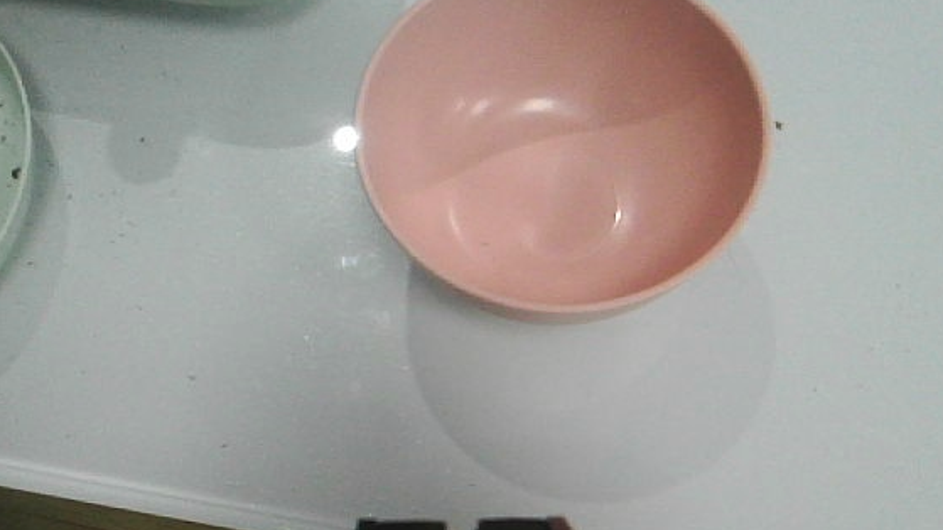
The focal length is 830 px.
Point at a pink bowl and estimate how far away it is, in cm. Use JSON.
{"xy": [562, 125], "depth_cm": 33.1}
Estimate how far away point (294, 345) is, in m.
0.315
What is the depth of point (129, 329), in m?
0.319
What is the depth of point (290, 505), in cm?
29.6
